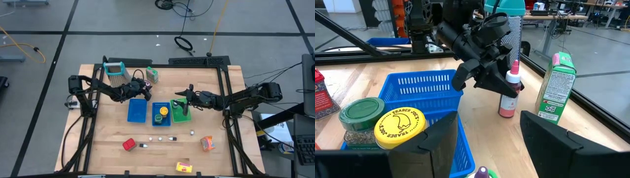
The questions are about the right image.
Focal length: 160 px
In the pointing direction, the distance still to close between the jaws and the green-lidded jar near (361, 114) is 5.3 cm.
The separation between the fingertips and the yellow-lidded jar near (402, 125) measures 9.7 cm.
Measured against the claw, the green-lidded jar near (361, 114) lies left.
